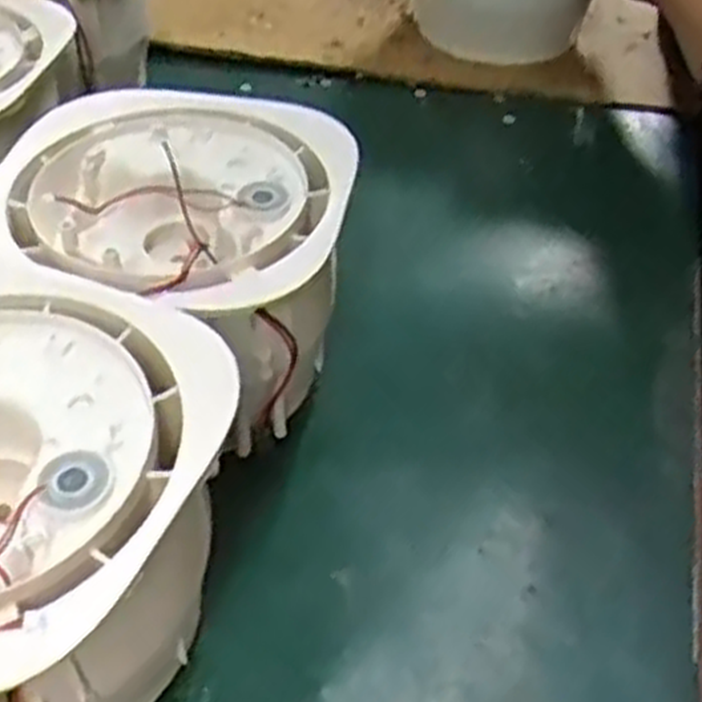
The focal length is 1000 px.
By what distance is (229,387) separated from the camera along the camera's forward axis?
0.305 m

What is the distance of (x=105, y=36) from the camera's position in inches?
22.24

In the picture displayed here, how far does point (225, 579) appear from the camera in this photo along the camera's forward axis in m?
0.377

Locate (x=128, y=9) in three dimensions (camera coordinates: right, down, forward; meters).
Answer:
(-0.130, -0.199, 0.578)

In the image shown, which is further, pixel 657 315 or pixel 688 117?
pixel 688 117

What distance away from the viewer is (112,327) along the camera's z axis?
328 mm

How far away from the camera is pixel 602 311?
1.580 ft

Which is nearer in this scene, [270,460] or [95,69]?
[270,460]

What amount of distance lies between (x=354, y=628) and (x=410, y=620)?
0.020 metres

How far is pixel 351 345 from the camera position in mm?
477

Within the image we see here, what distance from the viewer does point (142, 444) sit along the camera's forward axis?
0.972ft

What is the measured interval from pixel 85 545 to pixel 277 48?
19.29 inches

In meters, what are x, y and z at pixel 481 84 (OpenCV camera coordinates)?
(0.087, -0.177, 0.660)

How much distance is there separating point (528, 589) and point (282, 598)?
0.091 meters

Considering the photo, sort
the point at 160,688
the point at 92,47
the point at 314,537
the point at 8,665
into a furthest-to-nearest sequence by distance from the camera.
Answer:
the point at 92,47
the point at 314,537
the point at 160,688
the point at 8,665

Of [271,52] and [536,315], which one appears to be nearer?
[536,315]

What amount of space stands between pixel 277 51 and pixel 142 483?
463 mm

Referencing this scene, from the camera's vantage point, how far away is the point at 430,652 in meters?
0.358

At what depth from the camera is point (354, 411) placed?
448 mm

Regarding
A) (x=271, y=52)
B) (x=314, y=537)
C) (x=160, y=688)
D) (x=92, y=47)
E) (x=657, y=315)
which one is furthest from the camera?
(x=271, y=52)

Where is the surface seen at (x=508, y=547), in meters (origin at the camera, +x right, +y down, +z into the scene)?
(0.060, 0.075, 0.389)

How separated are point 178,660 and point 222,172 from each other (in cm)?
19.1

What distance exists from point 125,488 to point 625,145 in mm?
451
